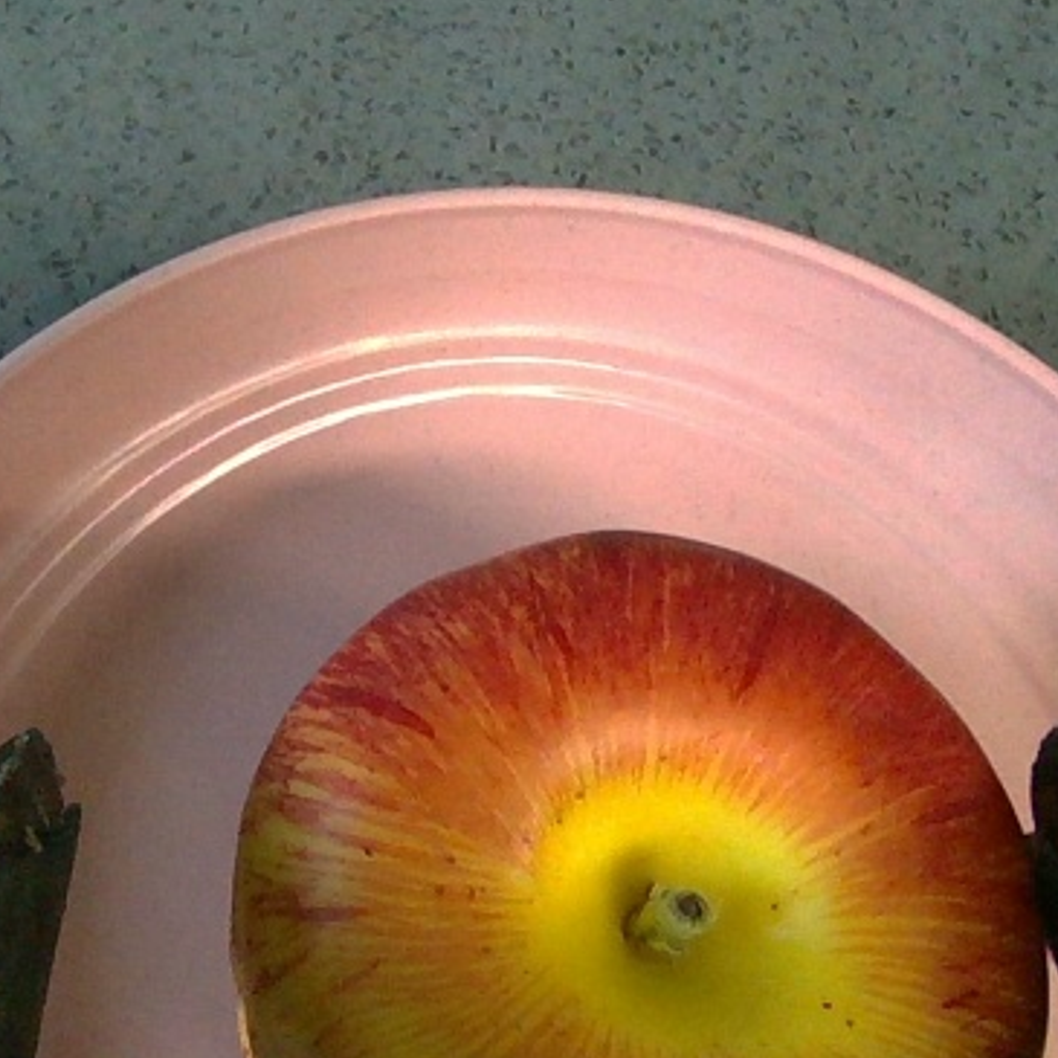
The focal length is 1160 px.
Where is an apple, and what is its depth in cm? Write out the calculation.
Position in the image: (633, 876)
Endpoints: (239, 856), (1027, 856)
Apparent span = 1027 - 239 = 788 px
Actual span ≈ 6.5 cm
Depth = focal length · actual span / apparent span = 1160 · 6.5 / 788 = 9.6 cm
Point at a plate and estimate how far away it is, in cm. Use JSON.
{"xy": [349, 401], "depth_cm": 17.0}
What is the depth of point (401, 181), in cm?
20.3
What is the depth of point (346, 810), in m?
0.094
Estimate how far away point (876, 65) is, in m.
0.222
